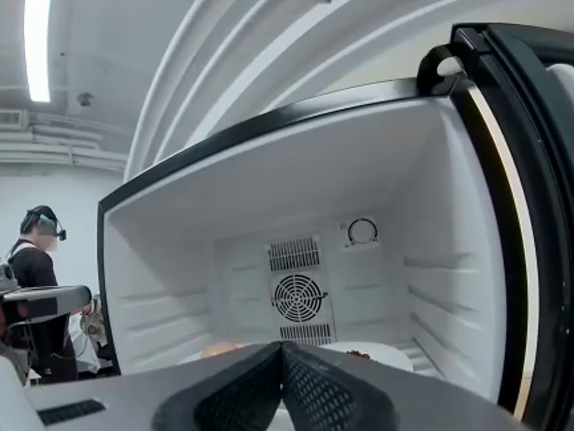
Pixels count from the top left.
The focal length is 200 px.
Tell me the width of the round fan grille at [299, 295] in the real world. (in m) 0.083 m
